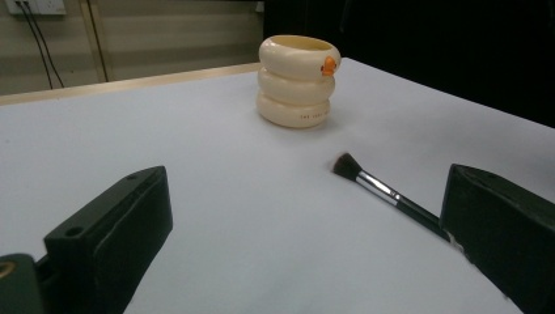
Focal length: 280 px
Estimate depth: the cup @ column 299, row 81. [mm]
332
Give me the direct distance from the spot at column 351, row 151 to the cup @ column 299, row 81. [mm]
103
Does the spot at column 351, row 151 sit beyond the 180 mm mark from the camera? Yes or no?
yes
